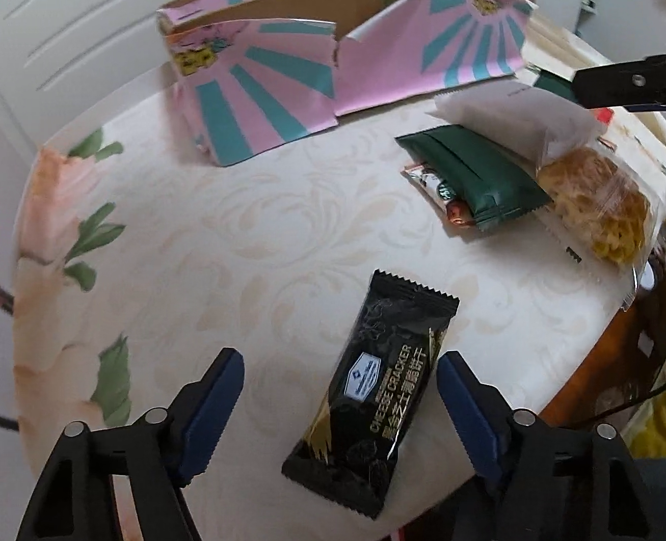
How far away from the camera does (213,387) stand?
0.278 ft

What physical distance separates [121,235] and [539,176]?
0.267 metres

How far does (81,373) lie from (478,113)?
11.67 inches

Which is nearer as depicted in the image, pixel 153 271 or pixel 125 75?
pixel 153 271

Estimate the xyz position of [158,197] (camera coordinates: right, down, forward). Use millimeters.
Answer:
(-121, -50, 190)

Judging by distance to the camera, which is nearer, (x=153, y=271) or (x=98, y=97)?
(x=153, y=271)

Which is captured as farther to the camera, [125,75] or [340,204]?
[125,75]

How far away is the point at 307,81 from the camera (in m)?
0.167

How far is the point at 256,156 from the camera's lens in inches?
7.79

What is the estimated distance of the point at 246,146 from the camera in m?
0.189

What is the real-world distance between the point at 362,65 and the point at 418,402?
192 millimetres

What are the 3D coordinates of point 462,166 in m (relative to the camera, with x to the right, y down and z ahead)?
(0.072, -0.058, 0.159)

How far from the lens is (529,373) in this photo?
11.5 centimetres

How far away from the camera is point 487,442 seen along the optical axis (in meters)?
0.065

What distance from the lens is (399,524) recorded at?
0.300ft

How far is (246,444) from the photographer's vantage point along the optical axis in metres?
0.113

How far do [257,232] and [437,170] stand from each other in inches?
4.17

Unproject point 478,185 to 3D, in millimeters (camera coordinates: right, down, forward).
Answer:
(76, -45, 148)

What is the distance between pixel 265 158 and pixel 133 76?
213 millimetres

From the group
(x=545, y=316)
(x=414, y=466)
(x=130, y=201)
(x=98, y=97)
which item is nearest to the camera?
(x=414, y=466)

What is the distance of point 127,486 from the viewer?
0.101 metres

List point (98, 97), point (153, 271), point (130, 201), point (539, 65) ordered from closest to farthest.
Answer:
point (153, 271)
point (130, 201)
point (98, 97)
point (539, 65)

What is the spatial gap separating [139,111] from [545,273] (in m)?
0.378
